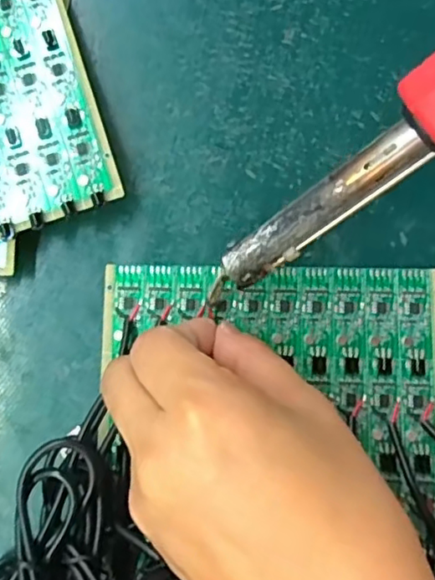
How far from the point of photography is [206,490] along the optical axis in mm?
173

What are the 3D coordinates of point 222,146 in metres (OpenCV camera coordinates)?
(0.002, -0.065, 0.261)

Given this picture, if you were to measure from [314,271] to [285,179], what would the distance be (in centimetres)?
4.3

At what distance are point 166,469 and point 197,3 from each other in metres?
0.206

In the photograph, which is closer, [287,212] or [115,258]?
[287,212]

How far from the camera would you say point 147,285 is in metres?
0.257

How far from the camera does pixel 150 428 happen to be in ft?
0.606

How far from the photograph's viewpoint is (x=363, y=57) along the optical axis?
0.262m

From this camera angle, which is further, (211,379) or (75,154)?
(75,154)

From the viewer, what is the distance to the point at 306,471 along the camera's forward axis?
174mm

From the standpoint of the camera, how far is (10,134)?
24.2cm

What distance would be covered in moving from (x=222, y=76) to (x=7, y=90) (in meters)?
0.096

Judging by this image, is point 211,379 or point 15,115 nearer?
point 211,379

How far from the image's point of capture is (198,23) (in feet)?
0.864

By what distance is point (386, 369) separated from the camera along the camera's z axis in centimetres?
25.3

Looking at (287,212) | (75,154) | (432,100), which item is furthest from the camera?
(75,154)

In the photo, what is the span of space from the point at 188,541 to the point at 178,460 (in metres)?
0.024

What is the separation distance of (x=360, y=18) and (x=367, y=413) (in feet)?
0.580

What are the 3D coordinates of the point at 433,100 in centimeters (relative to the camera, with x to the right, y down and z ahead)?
(6.6, -5.8, 17.7)

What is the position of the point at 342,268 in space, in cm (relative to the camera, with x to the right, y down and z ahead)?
(5.4, -1.0, 25.6)

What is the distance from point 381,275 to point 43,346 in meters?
0.149

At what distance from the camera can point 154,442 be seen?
182 mm

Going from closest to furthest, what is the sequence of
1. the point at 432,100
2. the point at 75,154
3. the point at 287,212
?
the point at 432,100
the point at 287,212
the point at 75,154
